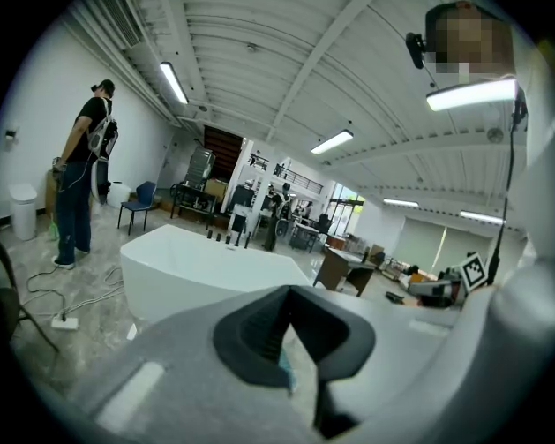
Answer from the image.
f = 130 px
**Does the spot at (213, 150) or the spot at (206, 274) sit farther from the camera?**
spot at (213, 150)

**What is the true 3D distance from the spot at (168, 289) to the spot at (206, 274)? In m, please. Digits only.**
0.26

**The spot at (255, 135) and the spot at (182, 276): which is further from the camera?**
spot at (255, 135)

